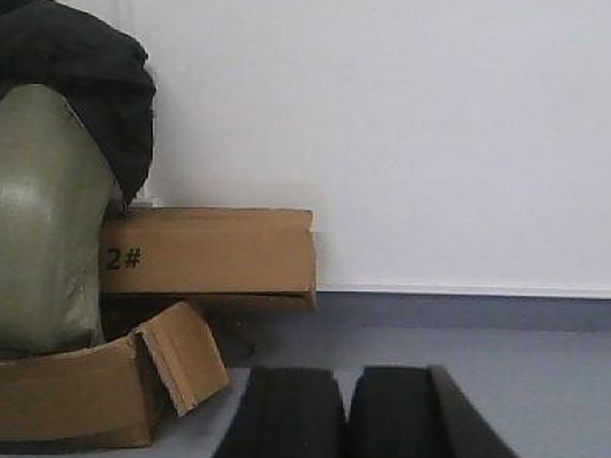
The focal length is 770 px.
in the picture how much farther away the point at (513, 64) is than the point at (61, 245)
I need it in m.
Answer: By about 0.28 m.
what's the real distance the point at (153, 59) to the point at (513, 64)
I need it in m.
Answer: That's roughly 0.86 m.
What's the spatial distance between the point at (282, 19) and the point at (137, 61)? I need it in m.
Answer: roughly 0.36 m
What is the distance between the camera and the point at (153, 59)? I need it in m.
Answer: I'd say 1.89 m.
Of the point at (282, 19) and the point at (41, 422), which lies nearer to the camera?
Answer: Going with the point at (41, 422).
